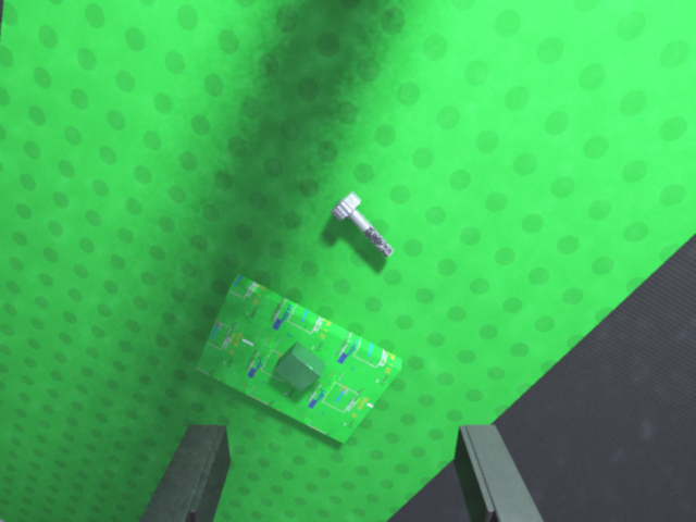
From the lens, the block near <299, 367> is about 435 mm away.
Subtracting the depth of the bolt near <360, 222> from that of the book near <270, 334> gives 76 mm.
The camera is separated from point <59, 282> by 494 mm.
From the lens, point <364, 322> is about 445 mm away.
Measured from the camera, the farther of point <34, 417> and point <667, 246> is point <34, 417>.
Between the bolt near <360, 222> and the block near <299, 367>, the distance is 174 mm.
Point <326, 163> lies at roughly 378 mm from the camera.
